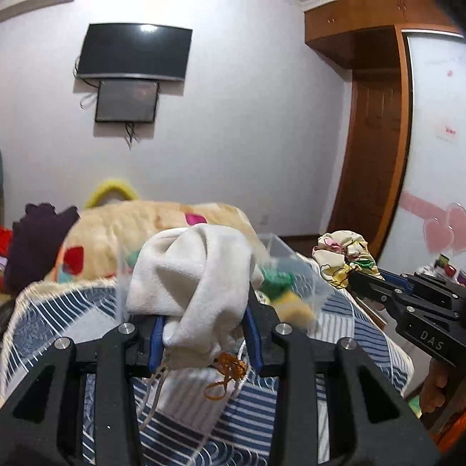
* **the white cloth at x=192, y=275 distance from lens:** 8.7 cm
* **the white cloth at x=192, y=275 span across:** 5.1 cm
